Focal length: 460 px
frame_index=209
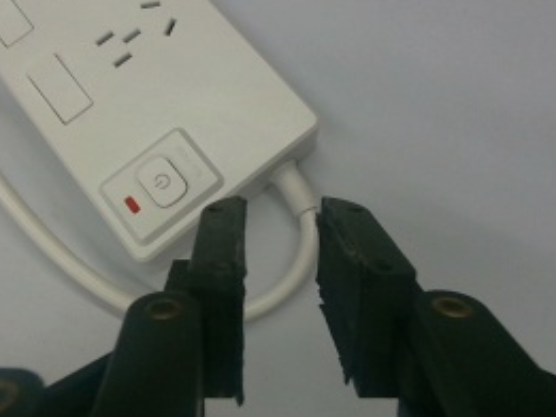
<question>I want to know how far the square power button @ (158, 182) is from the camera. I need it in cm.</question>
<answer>16.4 centimetres</answer>
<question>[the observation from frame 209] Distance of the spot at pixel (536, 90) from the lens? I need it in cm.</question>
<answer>20.4 centimetres</answer>
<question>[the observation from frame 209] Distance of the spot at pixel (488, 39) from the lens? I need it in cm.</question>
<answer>20.9 centimetres</answer>
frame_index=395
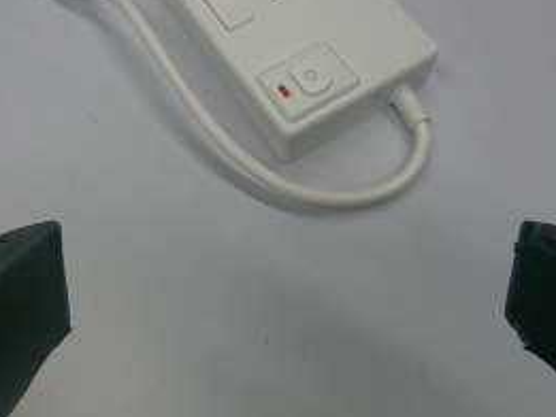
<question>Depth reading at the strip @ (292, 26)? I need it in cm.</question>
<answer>21.6 centimetres</answer>
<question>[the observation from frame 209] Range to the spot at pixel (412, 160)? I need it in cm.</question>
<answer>19.5 centimetres</answer>
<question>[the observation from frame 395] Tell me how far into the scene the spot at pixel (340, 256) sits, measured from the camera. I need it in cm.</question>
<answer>20.1 centimetres</answer>
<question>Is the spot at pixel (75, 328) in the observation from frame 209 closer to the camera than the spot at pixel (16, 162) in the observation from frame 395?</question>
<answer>Yep</answer>
